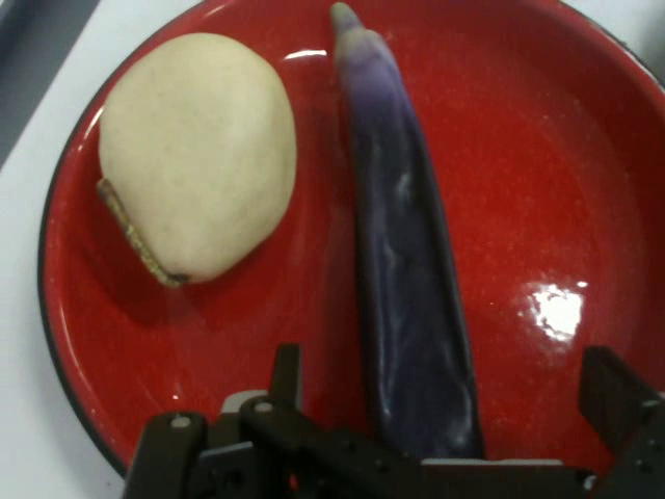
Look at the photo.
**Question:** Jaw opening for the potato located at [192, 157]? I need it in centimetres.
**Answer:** Approx. 7.4 cm.

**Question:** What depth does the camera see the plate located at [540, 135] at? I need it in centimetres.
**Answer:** Approx. 26.7 cm.

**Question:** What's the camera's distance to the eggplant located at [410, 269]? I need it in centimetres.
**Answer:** Approx. 21.2 cm.

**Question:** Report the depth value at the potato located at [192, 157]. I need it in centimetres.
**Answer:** Approx. 20.7 cm.

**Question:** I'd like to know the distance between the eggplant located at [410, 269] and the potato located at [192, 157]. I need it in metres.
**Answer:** Approx. 0.081 m.

